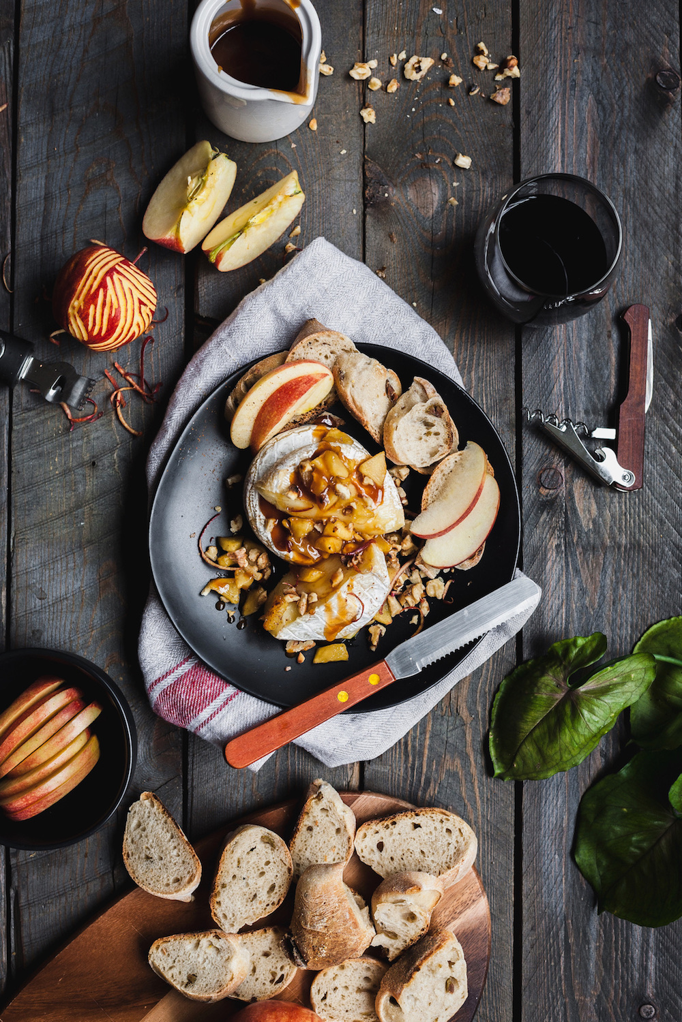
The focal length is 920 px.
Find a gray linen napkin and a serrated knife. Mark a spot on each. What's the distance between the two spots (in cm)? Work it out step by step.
Gray linen napkin: at (209, 369), depth ≈ 60.1 cm
Serrated knife: at (384, 670), depth ≈ 59.6 cm
Difference across the image ≈ 22.8 cm
Depth difference = 60.1 − 59.6 = 0.5 cm
Total distance = √(difference across the image² + depth difference²) = √(22.8² + 0.5²) = 22.8 cm
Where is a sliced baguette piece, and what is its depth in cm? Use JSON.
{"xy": [418, 844], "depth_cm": 62.0}
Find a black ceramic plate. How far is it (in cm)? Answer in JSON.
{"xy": [257, 645], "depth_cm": 60.0}
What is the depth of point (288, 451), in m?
0.582
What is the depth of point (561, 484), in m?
0.663
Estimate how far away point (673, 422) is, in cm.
68.0
